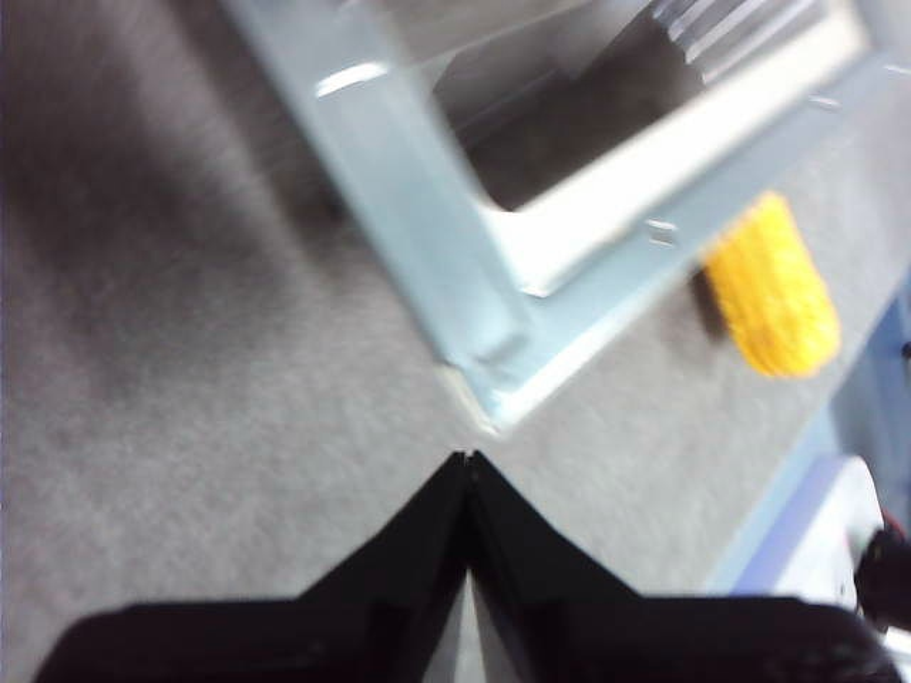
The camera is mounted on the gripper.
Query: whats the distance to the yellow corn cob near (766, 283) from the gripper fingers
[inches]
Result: 8.6
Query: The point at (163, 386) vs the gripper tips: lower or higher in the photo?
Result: higher
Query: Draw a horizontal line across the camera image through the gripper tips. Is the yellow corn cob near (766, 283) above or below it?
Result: above
